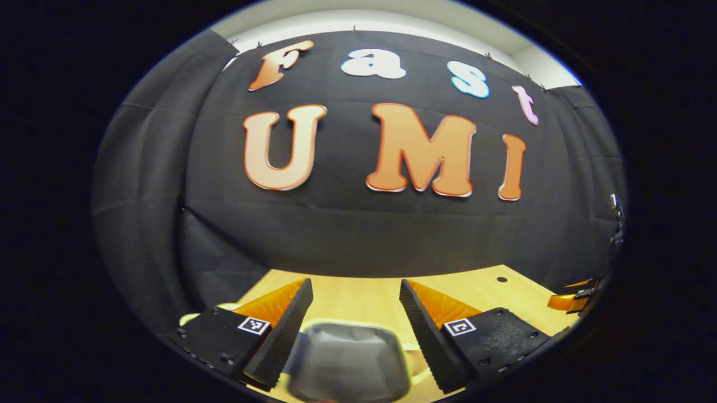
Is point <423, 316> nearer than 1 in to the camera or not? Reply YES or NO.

NO

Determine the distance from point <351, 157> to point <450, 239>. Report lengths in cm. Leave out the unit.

50.3

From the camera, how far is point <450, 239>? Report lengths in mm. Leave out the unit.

621

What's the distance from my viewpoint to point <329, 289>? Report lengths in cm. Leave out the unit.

59.1

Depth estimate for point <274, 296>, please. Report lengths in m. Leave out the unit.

0.105

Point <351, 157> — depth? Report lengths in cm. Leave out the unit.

54.5

